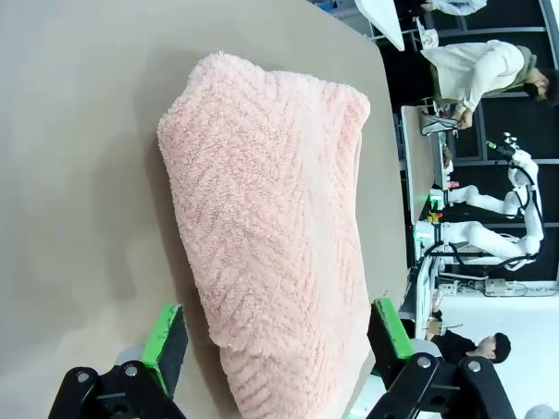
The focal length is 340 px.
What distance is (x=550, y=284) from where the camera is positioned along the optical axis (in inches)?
136.86

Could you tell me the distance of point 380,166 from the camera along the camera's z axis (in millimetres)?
588

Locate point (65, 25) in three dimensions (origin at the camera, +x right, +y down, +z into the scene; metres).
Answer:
(-0.105, -0.092, 0.123)

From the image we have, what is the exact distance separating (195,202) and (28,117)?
8.9cm

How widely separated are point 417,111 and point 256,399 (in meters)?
2.02

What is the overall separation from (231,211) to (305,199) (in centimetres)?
4.2

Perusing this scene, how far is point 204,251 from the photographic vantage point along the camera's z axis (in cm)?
15.9

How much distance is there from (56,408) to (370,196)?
1.647ft

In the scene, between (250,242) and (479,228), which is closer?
(250,242)

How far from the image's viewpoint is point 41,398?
10.7 centimetres

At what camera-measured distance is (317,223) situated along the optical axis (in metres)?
0.19

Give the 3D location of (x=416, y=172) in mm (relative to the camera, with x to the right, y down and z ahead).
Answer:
(737, -202, 1705)

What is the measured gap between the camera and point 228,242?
0.16 meters

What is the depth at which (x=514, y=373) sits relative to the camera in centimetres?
260.3

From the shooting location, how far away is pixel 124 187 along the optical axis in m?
0.16

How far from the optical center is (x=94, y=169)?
0.475 feet

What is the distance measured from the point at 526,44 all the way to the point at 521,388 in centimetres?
398.6

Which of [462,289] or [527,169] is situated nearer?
[527,169]

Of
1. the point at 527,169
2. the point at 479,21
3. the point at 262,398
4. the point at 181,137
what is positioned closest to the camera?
the point at 181,137

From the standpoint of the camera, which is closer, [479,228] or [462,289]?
[479,228]

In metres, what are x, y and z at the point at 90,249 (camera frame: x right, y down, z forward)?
(-0.090, 0.019, 0.141)

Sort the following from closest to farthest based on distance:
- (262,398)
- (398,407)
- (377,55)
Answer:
1. (398,407)
2. (262,398)
3. (377,55)

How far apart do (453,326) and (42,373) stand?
14.905 feet
